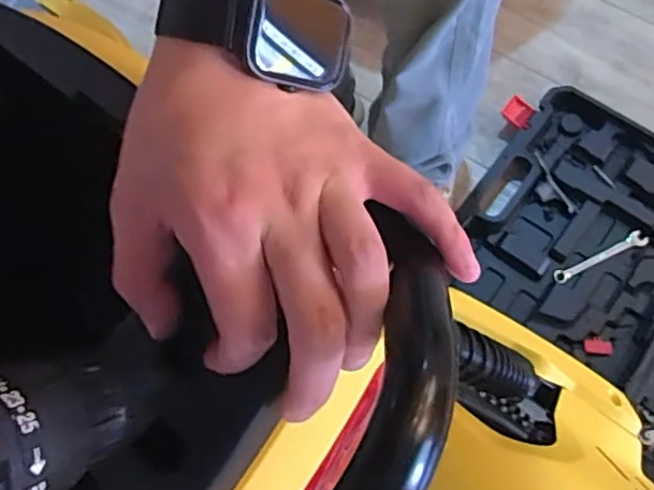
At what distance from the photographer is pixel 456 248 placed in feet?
0.837

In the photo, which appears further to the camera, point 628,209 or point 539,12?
point 539,12

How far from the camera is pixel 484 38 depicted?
706 mm

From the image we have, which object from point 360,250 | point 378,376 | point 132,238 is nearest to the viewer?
point 360,250

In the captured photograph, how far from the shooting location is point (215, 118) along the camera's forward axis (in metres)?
0.248

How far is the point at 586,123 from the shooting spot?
0.957m

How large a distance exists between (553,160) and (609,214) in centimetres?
12.2

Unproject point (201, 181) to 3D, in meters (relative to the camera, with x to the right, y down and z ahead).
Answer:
(-0.042, -0.023, 0.234)

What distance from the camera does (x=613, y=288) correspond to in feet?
2.863

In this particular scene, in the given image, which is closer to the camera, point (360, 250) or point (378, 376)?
point (360, 250)

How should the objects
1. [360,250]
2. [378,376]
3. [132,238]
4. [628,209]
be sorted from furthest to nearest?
[628,209]
[378,376]
[132,238]
[360,250]

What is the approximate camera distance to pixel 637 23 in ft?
3.342

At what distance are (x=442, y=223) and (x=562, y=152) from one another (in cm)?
78.3

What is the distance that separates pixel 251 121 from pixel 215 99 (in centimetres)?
1.6

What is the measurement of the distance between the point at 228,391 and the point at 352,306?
0.278ft

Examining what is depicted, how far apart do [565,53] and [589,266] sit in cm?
38.7

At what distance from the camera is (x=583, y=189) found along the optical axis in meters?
0.924

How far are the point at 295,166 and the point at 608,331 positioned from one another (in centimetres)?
74.9

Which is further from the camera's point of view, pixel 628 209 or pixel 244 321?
pixel 628 209

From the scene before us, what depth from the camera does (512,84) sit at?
1.008m

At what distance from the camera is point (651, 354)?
31.64 inches

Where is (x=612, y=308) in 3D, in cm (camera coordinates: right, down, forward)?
(40.5, 9.1, 86.4)

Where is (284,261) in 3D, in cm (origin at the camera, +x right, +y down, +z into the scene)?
(-1.3, 0.5, 23.4)
